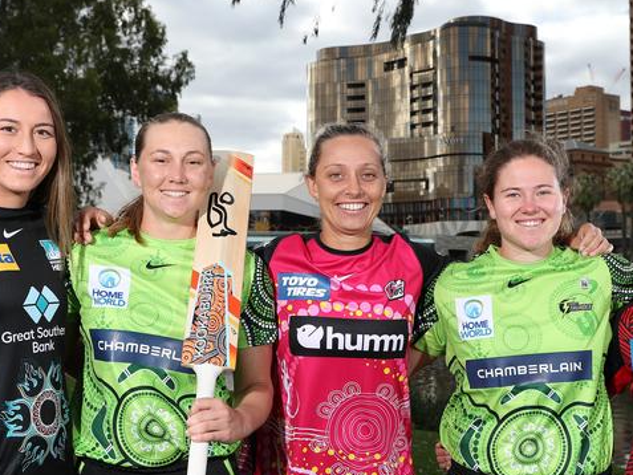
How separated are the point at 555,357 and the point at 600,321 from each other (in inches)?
8.2

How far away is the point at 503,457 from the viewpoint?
2.46 m

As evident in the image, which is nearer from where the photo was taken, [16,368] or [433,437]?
[16,368]

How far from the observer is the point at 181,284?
99.7 inches

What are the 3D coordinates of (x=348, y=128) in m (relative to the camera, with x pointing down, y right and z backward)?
(-0.38, 0.11, -2.93)

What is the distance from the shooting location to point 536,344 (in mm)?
2511

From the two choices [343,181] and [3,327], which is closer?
[3,327]

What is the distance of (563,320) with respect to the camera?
254 cm

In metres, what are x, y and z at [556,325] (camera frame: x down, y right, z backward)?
(0.27, 0.73, -2.53)

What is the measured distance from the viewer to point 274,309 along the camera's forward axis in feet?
8.79

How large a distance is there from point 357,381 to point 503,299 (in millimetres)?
521

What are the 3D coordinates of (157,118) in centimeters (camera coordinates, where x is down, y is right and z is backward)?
(-37, -50, -269)

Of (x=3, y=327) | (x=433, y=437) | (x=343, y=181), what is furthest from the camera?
(x=433, y=437)

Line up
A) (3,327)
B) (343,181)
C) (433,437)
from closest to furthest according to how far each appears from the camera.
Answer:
(3,327)
(343,181)
(433,437)

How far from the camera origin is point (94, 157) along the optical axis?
52.1ft

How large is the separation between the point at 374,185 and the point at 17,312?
3.91 ft

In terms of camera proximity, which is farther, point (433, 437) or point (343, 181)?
point (433, 437)

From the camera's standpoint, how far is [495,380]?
252 centimetres

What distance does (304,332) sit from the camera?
8.70ft

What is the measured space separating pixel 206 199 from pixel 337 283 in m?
0.49

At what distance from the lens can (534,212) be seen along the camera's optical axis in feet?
8.58

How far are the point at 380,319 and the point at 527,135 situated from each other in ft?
2.81

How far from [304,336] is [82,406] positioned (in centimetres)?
70
